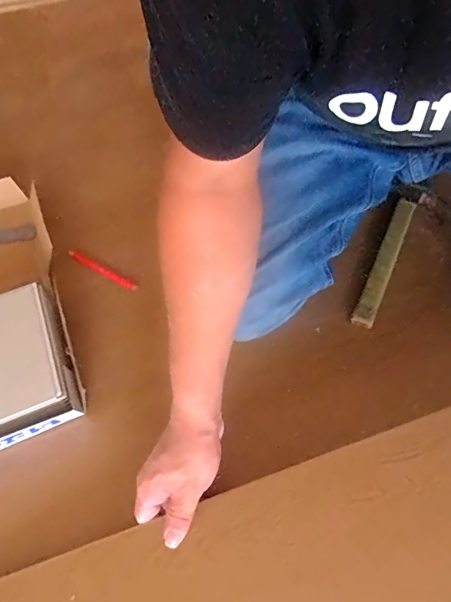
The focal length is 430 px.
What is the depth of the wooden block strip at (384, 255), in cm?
64.0
